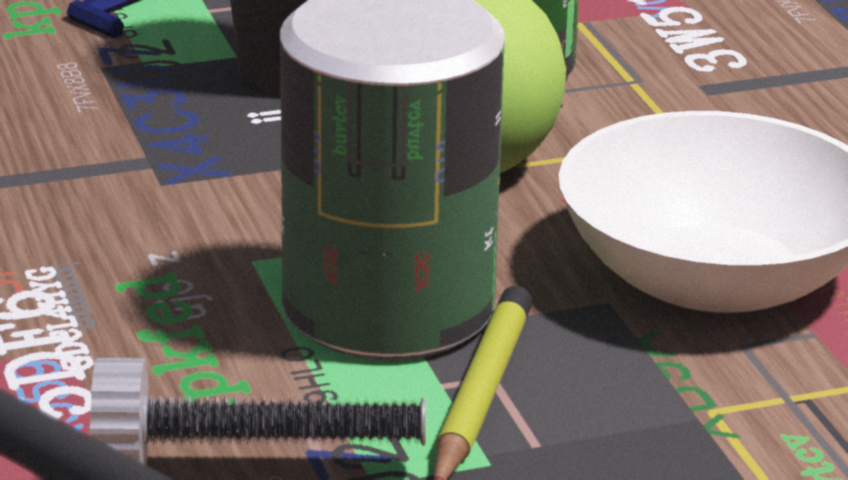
### i need the depth for the bolt at <145, 420>
In mm, please.
805

### the depth at the marker at <481, 380>? In mm, please.
852

### What's the depth to the bowl at <712, 207>? In mm, please.
966

### Roughly how far is the bowl at <712, 207> from the can at <390, 173> in the actual scene? In mm, please.
170

### Which sits further from the lens, the spot at pixel <662, 13> or the can at <390, 173>?
spot at pixel <662, 13>

